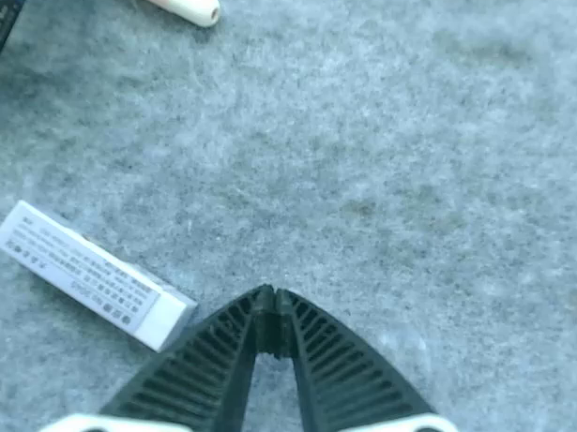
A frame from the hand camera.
The distance from the camera to the point at (188, 408) is 81 millimetres.
The distance from the camera to the point at (199, 230) is 138 millimetres.
The distance from the camera to the eraser at (94, 275) is 123 millimetres.
The distance from the camera to the point at (60, 169) is 144 millimetres.
The distance from the camera to the point at (330, 130) is 138 millimetres.
